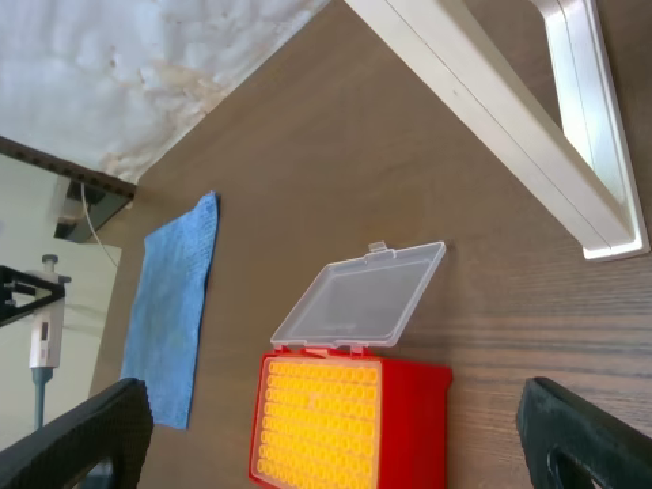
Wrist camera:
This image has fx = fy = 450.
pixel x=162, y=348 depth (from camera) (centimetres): 63.9
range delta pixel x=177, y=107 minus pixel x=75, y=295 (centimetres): -90.9
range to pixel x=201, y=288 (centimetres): 58.2
